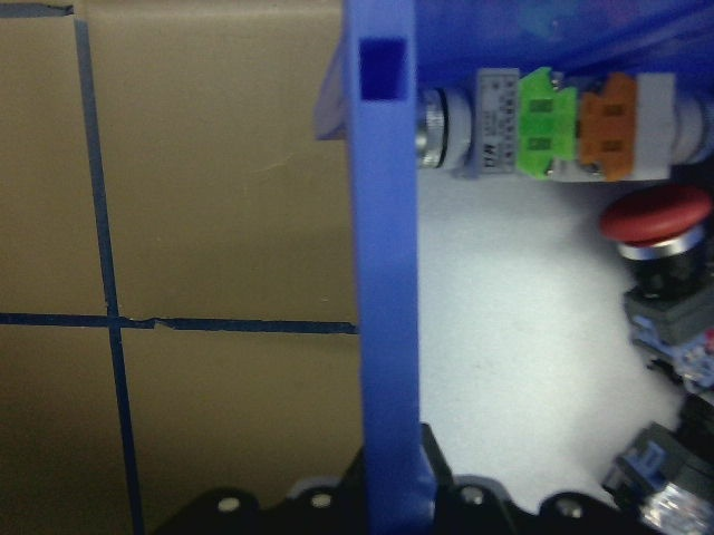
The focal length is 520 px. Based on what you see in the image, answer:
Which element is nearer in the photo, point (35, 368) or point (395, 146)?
point (395, 146)

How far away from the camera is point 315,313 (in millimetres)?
404

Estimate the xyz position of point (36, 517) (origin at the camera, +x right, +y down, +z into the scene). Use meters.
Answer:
(-0.295, 0.228, 0.464)

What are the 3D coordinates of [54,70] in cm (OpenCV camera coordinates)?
(-22.5, -14.3, 37.6)

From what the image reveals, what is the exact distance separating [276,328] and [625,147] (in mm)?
272

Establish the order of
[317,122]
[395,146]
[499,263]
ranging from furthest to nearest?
[499,263]
[317,122]
[395,146]

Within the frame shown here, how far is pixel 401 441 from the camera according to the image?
107 mm

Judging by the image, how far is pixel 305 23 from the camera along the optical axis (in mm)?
357

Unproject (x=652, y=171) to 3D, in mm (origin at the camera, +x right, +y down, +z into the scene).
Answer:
(157, -52, 279)

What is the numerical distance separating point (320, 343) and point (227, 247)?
105 millimetres

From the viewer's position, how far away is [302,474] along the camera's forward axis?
1.432 feet

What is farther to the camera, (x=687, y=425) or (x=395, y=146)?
(x=687, y=425)

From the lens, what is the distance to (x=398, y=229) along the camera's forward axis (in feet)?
0.319

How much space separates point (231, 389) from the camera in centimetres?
42.3

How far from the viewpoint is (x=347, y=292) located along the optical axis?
15.68 inches

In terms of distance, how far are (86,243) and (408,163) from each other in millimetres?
381

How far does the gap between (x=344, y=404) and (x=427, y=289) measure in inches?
4.62

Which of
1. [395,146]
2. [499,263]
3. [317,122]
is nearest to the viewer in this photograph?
[395,146]

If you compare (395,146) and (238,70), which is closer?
(395,146)

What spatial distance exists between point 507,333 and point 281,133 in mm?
227

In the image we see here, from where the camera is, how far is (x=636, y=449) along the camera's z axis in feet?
1.322

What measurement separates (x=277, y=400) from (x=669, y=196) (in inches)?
12.77

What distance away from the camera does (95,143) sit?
38.6 cm
